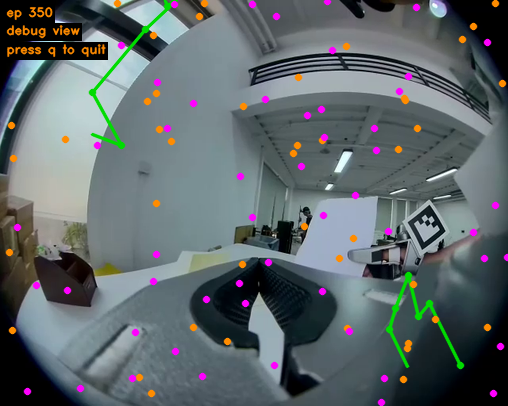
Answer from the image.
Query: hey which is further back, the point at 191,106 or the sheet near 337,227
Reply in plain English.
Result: Looking at the point at 191,106 and the sheet near 337,227, the one further back is the point at 191,106.
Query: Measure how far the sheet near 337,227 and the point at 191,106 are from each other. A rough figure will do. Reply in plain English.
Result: The Euclidean distance from the sheet near 337,227 to the point at 191,106 measures 150 cm.
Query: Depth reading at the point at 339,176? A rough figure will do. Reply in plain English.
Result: The depth of the point at 339,176 is 364 cm.
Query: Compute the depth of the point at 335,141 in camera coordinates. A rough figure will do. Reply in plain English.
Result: In this image, the depth of the point at 335,141 is roughly 211 cm.
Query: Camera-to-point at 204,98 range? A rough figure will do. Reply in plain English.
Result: The point at 204,98 is at a depth of 105 cm.
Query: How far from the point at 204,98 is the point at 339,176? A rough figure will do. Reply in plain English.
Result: The distance of the point at 339,176 from the point at 204,98 is about 436 cm.
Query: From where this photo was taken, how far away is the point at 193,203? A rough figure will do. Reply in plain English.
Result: As far as I can tell, the point at 193,203 is 115 cm from the camera.
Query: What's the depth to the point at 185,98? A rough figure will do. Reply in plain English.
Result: The z-distance from the camera to the point at 185,98 is 87 cm.
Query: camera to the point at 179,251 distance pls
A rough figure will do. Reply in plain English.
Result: The distance between the camera and the point at 179,251 comes out to 101 cm.
